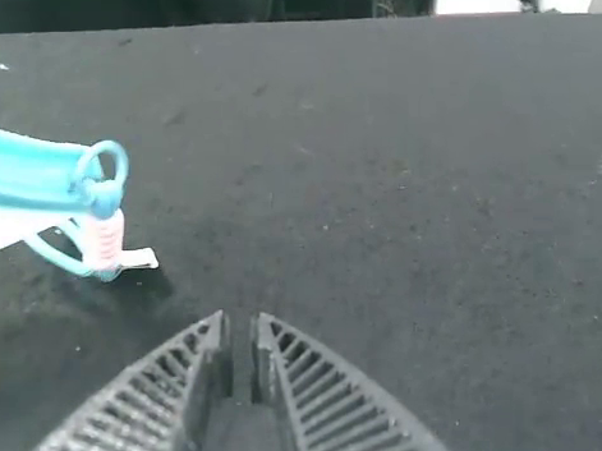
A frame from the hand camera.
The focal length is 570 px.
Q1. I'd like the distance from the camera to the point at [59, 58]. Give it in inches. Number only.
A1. 15.4

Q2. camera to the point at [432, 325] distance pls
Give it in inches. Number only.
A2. 9.4

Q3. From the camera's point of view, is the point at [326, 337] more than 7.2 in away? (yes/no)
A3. Yes.

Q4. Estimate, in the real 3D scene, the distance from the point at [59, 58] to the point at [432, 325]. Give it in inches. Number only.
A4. 12.1

